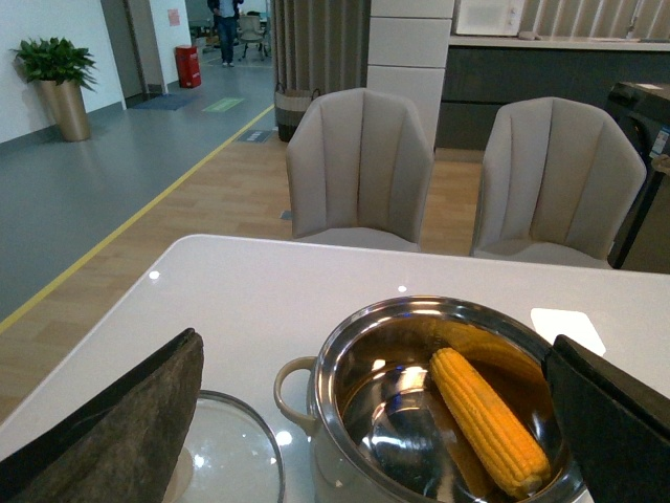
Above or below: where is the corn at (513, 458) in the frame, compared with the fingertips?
The corn at (513, 458) appears below the fingertips in the frame.

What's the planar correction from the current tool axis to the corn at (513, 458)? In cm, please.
It's 14.0 centimeters to the right and 24.6 centimeters down in the gripper's frame.

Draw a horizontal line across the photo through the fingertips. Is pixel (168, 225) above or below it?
Pixel (168, 225) appears above the fingertips in the photo.

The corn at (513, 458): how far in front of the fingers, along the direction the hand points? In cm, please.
Still 13.7 centimeters.

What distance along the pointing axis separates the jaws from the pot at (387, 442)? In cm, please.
19.4 centimeters more.

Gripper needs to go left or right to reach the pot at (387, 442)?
Right!

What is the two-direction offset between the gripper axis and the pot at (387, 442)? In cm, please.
The in-plane displacement from the gripper axis to the pot at (387, 442) amounts to 4.6 centimeters to the right and 30.3 centimeters down.

